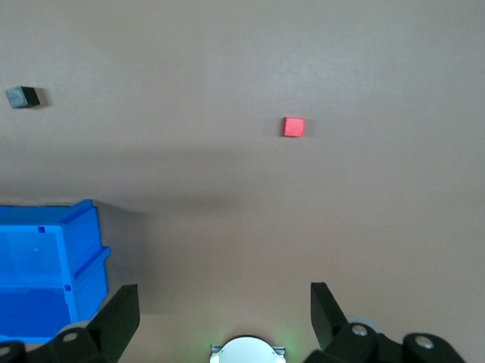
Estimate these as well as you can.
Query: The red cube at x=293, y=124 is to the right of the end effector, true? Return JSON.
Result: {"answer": true}
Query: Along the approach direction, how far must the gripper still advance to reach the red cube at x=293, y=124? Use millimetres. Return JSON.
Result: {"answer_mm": 417}
